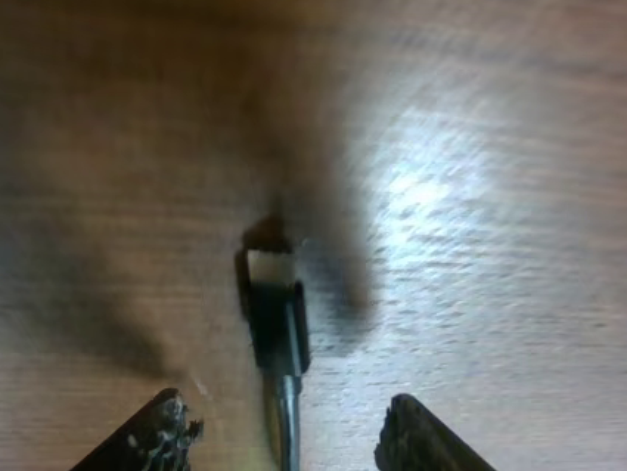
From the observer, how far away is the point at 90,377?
0.100 metres

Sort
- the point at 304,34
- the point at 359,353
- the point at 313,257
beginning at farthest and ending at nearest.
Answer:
1. the point at 359,353
2. the point at 313,257
3. the point at 304,34

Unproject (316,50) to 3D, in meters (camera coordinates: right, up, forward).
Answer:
(0.000, 0.026, 0.067)

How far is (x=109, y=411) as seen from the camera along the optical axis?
10.8 cm

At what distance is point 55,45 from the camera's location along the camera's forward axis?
60 mm

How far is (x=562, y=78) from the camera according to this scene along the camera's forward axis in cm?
7.7

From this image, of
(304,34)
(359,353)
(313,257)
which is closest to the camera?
(304,34)

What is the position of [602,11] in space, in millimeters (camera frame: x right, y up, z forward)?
(42, 33, 71)

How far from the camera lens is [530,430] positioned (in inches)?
5.92

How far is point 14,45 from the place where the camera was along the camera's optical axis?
2.33 inches

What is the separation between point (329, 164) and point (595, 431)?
0.142 meters

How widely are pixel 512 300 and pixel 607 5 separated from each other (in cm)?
6.1

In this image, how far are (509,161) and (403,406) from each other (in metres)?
0.047

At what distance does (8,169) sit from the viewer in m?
0.069

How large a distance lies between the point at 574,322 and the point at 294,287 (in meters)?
0.073

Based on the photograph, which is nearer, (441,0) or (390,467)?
(441,0)

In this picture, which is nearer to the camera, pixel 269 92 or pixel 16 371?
pixel 269 92

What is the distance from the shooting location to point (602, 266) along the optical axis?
107 mm

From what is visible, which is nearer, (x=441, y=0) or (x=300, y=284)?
(x=441, y=0)

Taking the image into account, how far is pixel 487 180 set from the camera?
87 millimetres

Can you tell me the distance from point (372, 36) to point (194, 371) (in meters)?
0.077

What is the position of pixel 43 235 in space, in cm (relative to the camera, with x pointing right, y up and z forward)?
(-4.5, 0.0, 7.7)

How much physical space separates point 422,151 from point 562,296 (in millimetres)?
57
